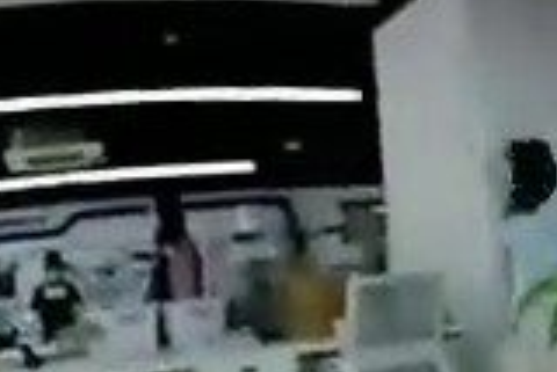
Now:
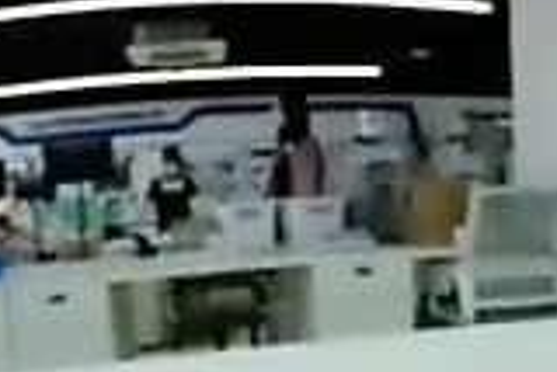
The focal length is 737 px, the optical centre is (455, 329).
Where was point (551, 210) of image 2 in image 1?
[430, 294]
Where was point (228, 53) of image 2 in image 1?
[104, 155]
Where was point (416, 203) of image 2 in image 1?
[294, 299]
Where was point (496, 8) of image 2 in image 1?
[364, 95]
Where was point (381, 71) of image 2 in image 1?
[255, 166]
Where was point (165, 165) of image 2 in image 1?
[47, 271]
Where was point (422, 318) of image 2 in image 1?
out of view
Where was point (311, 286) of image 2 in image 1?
out of view
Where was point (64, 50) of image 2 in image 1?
out of view
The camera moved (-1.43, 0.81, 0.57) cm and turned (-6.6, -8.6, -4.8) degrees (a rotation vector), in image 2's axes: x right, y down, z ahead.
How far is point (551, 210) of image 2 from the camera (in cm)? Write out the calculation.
Match in image 1: (430, 294)
Lens distortion: small
Without the rotation = (430, 294) rotated by (6.6, 8.6, 4.8) degrees = (548, 210)
Parallax in x = 548 - 551 = -3 px, too small to triangulate
Estimated depth ≈ 294.0 cm
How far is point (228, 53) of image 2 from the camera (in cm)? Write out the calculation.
Match in image 1: (104, 155)
Lens distortion: too large to triangulate
Estimated depth ≈ 478.2 cm
